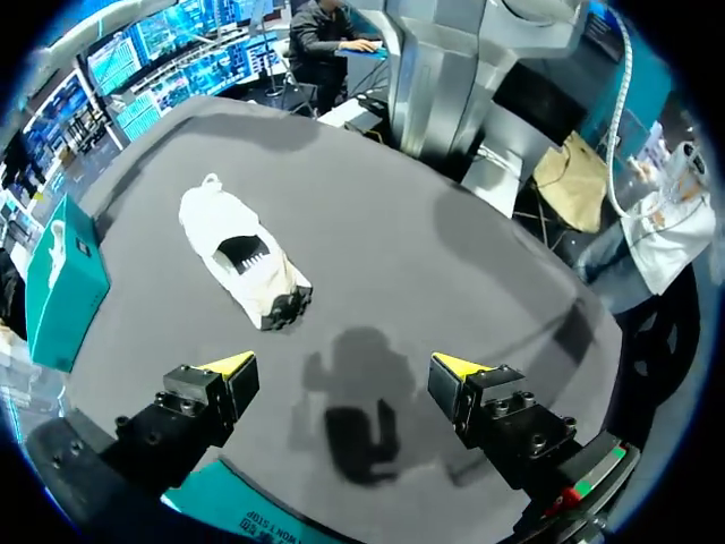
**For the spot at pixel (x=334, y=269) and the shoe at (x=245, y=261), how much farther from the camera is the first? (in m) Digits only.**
0.044

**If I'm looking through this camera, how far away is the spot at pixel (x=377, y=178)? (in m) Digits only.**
0.410

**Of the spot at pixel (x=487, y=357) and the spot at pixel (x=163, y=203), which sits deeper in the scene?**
spot at pixel (x=163, y=203)

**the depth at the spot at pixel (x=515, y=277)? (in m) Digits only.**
0.344

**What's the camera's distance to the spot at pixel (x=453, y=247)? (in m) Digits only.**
0.359

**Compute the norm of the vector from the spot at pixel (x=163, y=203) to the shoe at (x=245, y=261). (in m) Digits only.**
0.315

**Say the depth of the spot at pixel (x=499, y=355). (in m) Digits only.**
0.292

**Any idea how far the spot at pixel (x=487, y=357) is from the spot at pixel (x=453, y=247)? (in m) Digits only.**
0.179

